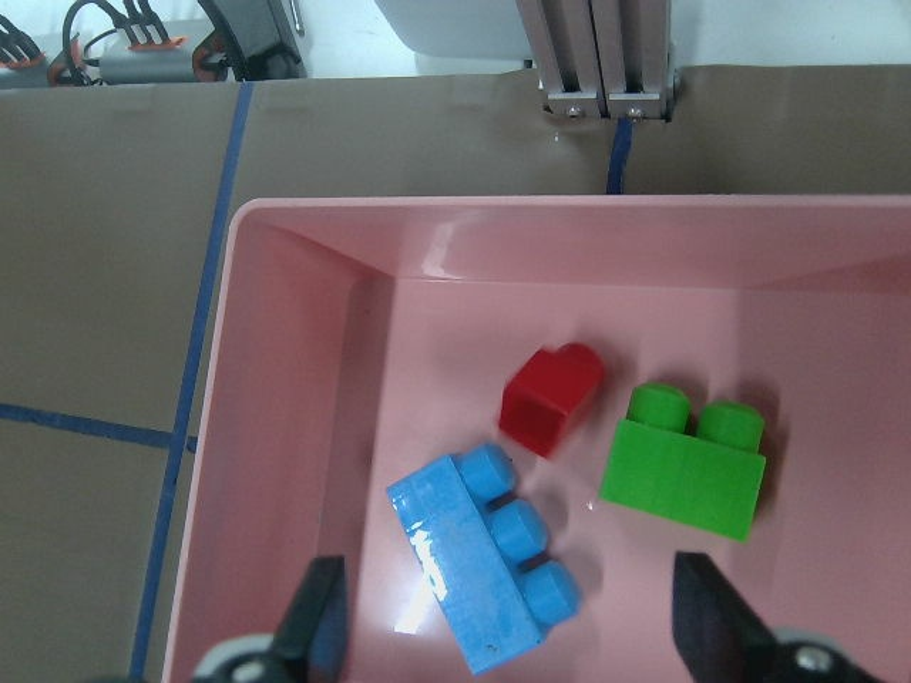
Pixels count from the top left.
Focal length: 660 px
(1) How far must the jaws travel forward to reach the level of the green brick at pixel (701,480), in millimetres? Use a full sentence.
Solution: The gripper's remaining advance to be level with the green brick at pixel (701,480) is 126mm.
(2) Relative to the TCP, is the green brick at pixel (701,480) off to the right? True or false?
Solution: true
